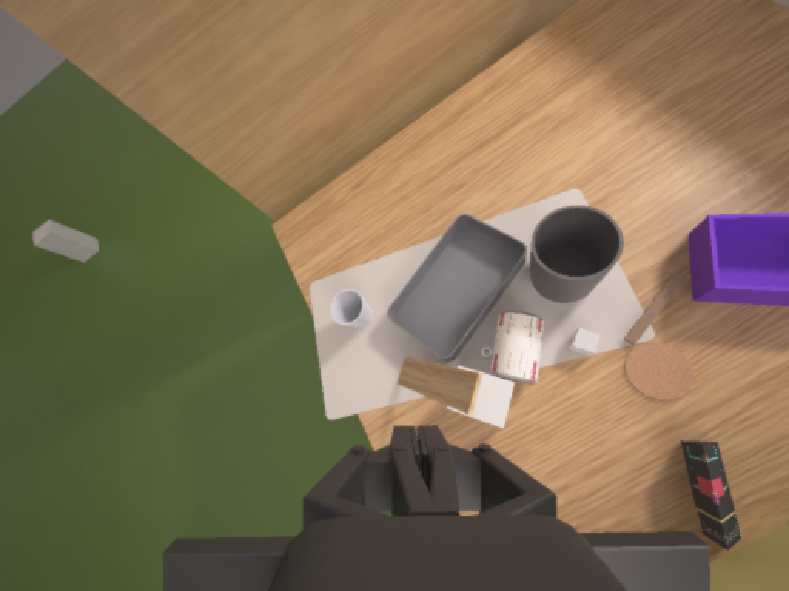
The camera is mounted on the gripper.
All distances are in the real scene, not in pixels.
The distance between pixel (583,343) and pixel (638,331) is 93 millimetres.
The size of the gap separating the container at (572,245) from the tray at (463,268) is 10 millimetres.
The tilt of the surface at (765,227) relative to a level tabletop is 90 deg.
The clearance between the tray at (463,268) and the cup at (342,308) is 41 millimetres.
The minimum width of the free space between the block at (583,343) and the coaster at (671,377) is 49 millimetres.
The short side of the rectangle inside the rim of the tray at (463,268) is 148 millimetres.
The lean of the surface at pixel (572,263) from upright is 90 deg.
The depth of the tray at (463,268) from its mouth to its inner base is 42 millimetres.
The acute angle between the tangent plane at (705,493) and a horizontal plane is 90 deg.
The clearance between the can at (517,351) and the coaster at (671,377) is 132 millimetres.
